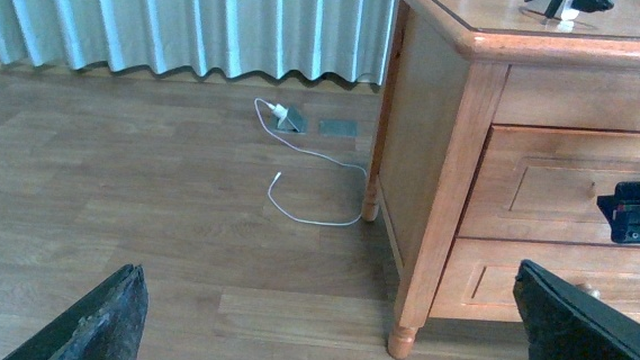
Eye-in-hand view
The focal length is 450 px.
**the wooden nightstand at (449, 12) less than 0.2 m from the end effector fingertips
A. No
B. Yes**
A

